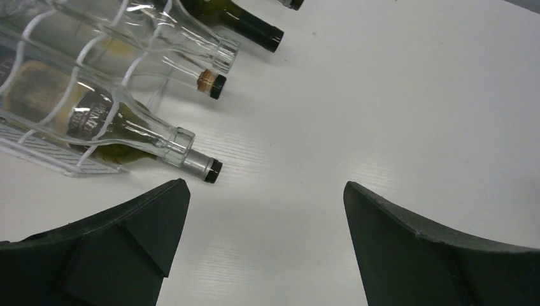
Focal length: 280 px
Q1. Assuming grippers parked at each side edge of the image and the closer one picks things up, will the right gripper pick up the rack located at (23,143)? Return JSON.
A1. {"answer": "no"}

Q2. To close the sideways distance to the dark labelled bottle located at (216,13), should the arm shift left or right as seen by the wrist camera? Return JSON.
A2. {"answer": "left"}

